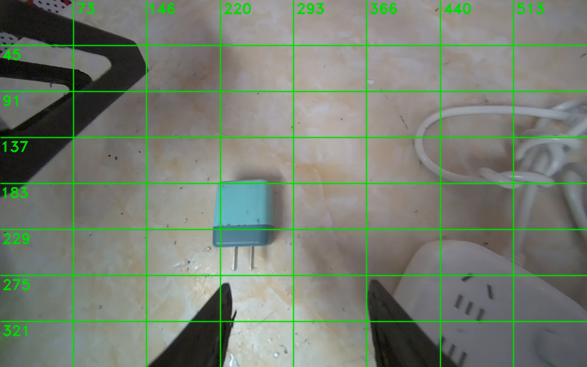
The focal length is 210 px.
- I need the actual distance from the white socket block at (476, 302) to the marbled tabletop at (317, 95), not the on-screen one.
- Around 183 millimeters, point to point.
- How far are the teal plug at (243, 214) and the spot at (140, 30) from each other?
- Around 246 millimeters.
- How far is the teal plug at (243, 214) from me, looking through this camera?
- It's roughly 149 millimeters from the lens.
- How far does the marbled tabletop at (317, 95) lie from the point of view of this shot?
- 195 millimeters, roughly.
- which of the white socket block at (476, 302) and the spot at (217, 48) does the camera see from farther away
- That's the spot at (217, 48).
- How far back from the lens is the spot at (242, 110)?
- Close to 199 millimeters.
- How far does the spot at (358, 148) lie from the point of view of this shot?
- The spot at (358, 148) sits about 180 millimeters away.
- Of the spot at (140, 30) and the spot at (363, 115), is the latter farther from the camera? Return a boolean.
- false
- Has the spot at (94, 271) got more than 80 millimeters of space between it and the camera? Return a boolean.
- true
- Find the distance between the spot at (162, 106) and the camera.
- Roughly 208 millimeters from the viewpoint.
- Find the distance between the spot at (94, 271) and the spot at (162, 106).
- They're about 151 millimeters apart.
